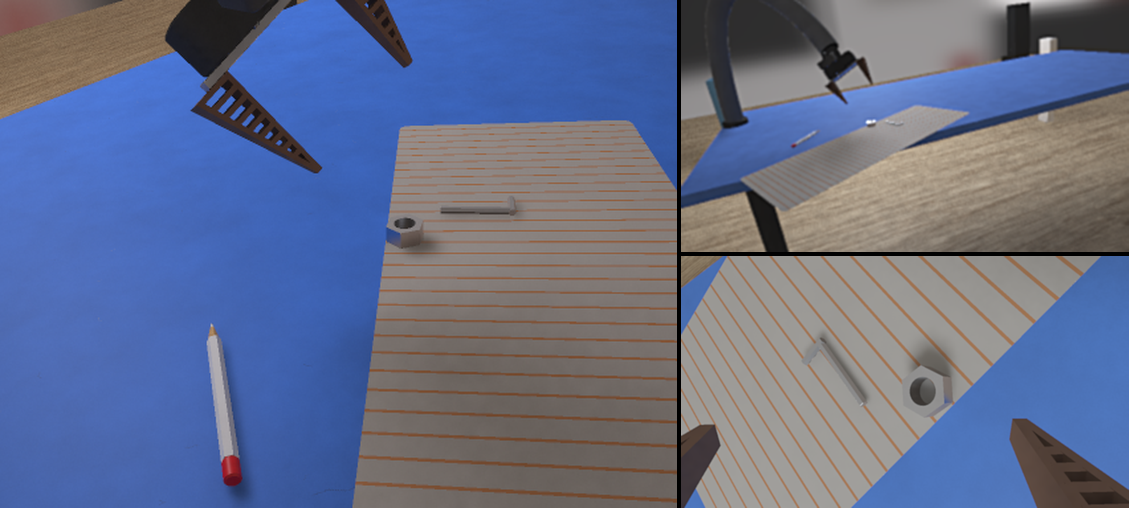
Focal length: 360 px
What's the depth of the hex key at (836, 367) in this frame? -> 0.246 meters
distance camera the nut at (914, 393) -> 0.215 meters
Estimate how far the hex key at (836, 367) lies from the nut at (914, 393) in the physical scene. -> 0.062 meters
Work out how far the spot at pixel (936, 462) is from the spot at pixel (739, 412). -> 0.179 meters
